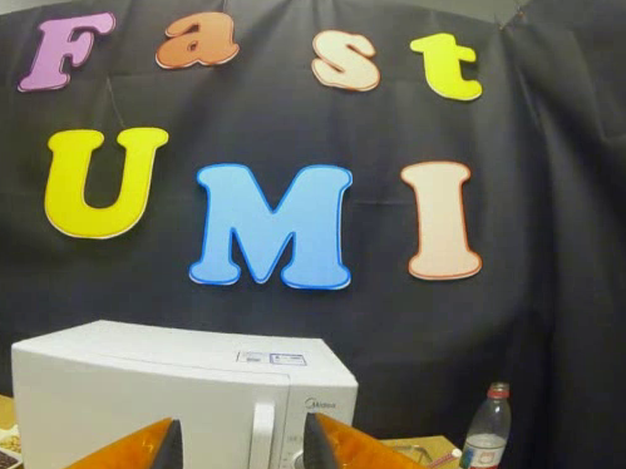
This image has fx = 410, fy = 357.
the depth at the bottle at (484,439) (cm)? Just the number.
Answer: 44.0
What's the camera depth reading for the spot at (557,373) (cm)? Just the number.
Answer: 73.3
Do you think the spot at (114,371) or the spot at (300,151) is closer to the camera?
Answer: spot at (114,371)
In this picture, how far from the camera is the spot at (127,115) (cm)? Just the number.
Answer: 90.8
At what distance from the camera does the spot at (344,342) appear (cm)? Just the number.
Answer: 80.6
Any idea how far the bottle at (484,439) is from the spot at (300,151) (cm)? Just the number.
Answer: 75.2
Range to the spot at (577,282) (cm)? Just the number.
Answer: 75.0
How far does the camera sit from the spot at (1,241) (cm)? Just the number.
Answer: 75.8
